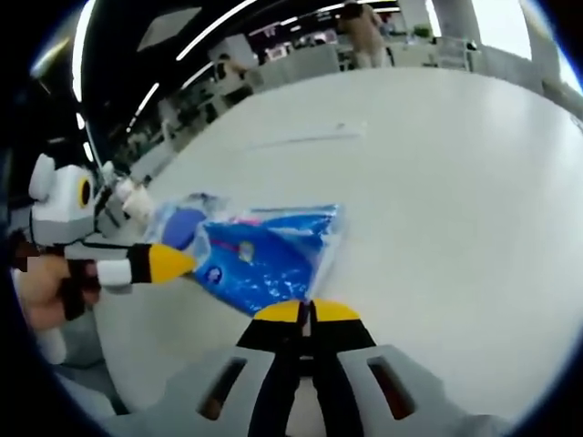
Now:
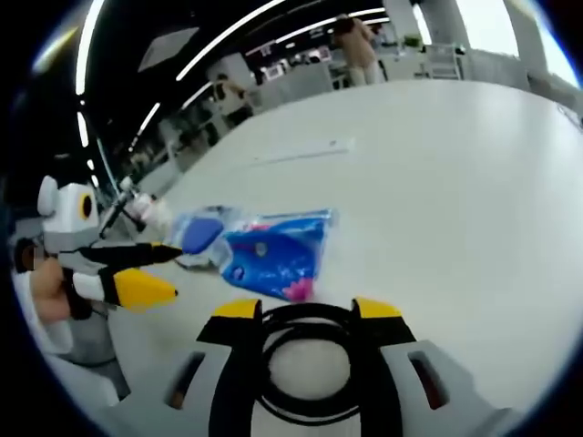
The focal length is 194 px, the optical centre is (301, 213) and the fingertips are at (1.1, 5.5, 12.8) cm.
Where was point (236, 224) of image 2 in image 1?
[220, 215]
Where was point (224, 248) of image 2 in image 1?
[202, 242]
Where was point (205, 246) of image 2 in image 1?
[188, 241]
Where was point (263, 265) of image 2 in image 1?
[246, 269]
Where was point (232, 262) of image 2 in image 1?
[209, 260]
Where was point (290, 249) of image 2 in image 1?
[281, 253]
